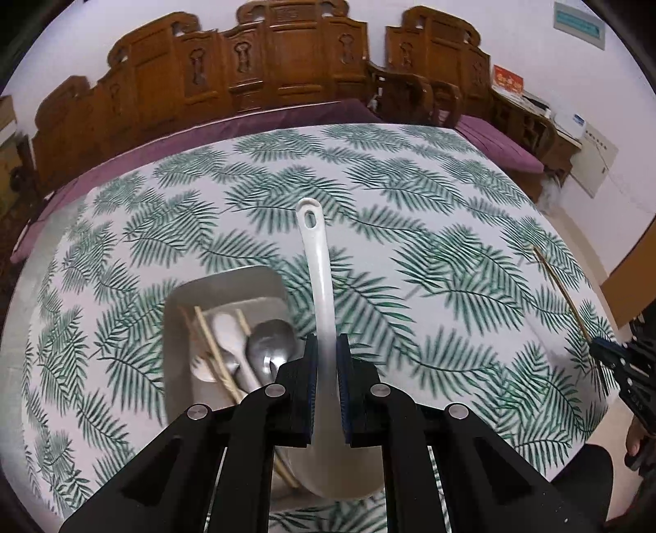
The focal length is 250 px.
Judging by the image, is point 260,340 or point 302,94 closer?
point 260,340

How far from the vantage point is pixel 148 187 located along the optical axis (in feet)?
1.375

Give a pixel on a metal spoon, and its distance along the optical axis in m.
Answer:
[269, 342], 0.233 m

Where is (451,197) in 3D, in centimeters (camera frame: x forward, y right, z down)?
(39.4, 22.0, -14.6)

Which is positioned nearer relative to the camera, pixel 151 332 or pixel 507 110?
pixel 151 332

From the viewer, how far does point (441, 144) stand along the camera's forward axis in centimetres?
53.0

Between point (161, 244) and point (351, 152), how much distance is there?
0.393m

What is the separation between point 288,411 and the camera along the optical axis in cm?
7.4

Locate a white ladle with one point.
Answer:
(317, 262)

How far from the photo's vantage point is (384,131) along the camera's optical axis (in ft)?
1.793

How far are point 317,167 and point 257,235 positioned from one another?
7.50 inches

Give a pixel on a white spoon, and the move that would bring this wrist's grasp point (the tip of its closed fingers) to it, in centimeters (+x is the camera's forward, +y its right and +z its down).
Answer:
(226,328), offset (10.0, -10.0, 1.4)

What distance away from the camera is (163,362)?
0.173 metres

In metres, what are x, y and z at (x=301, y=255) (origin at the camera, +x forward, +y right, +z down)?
(0.309, -0.032, -0.029)

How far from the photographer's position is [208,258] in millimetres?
307

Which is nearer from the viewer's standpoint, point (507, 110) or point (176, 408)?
point (176, 408)

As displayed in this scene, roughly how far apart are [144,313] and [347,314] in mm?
254

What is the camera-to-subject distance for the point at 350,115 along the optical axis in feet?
2.959

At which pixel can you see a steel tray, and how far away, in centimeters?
(176,328), 21.6 centimeters

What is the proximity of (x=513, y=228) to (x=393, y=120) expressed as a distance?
69.4cm

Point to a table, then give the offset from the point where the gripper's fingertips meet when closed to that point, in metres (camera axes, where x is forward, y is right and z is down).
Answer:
(410, 171), offset (0.302, 0.158, -0.239)

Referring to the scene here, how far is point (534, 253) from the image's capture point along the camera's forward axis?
32.6cm
